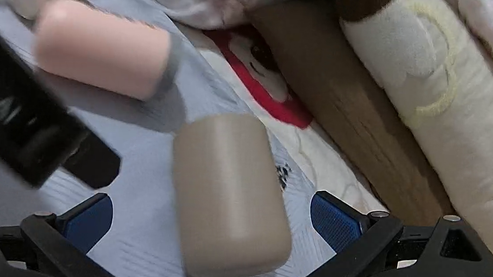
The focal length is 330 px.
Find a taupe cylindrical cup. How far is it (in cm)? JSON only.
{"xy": [233, 223], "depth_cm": 19.3}
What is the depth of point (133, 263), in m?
0.206
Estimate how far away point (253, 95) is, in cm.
40.4
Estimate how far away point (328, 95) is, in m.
0.416
